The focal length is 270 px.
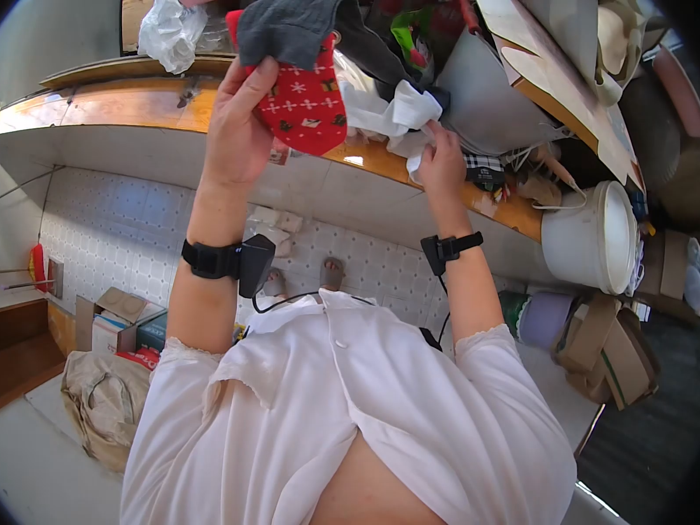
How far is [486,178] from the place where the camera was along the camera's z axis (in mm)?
522

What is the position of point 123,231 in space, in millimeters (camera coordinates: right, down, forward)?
(-1362, -192, 1192)

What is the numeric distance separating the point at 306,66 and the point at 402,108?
10.63 inches

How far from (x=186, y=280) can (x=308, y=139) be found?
0.198m

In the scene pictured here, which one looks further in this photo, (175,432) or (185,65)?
(185,65)

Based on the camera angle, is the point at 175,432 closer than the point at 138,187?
Yes

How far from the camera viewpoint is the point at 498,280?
163.3 centimetres

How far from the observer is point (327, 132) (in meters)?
0.226

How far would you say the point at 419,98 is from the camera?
0.368 metres

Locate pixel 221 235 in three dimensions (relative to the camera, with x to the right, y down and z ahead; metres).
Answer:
(-0.134, -0.028, 0.257)

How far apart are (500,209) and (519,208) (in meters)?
0.058

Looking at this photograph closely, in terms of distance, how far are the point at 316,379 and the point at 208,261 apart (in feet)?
0.519

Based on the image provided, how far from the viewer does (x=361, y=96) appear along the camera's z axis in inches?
15.97

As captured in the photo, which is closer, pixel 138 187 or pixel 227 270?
pixel 227 270

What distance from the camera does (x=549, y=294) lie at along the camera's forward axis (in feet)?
4.180

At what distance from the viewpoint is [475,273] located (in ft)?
1.259

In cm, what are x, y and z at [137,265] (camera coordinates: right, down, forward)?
(-126.5, 1.9, 124.0)

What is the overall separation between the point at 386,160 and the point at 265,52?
0.381 metres

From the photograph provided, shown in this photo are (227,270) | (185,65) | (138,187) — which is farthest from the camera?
(138,187)

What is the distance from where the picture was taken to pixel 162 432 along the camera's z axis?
0.148 meters

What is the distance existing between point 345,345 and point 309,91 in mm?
255

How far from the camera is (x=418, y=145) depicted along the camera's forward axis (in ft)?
1.598

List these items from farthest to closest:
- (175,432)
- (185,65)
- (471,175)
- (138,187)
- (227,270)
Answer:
(138,187) > (471,175) > (185,65) > (227,270) > (175,432)
